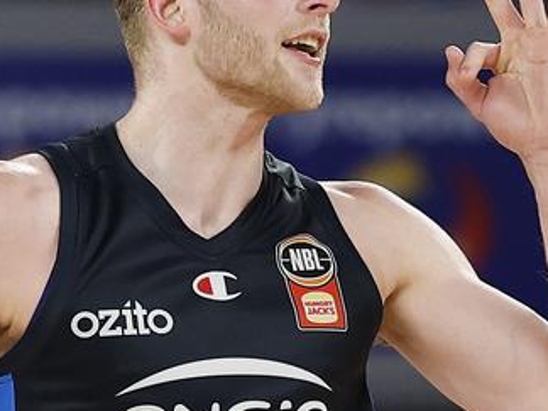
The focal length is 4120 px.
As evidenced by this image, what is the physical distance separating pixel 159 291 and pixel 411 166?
23.3 feet

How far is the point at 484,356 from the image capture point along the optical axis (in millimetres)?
7197

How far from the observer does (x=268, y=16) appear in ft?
23.2

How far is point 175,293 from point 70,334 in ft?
0.78

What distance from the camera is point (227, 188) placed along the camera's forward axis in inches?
285

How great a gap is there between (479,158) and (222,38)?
6930 mm

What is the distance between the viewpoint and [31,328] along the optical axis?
6.70 m

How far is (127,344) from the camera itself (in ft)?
22.2

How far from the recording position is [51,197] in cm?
696

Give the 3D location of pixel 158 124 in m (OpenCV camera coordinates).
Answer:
(-0.20, -0.14, 7.27)

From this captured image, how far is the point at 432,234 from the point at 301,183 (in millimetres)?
260

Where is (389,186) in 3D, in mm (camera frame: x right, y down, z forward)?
(393, -63, 13988)

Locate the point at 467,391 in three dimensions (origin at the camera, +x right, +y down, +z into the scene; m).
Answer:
(0.34, 0.33, 7.29)

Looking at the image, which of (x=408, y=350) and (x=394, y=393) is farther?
(x=394, y=393)

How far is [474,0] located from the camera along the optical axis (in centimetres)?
1435

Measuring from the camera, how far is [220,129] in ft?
23.7

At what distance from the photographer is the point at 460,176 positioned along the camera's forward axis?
46.0ft

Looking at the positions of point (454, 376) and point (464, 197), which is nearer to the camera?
point (454, 376)

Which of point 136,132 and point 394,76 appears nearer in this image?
point 136,132

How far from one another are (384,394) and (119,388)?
6.79 meters

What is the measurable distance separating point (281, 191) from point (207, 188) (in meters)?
0.20
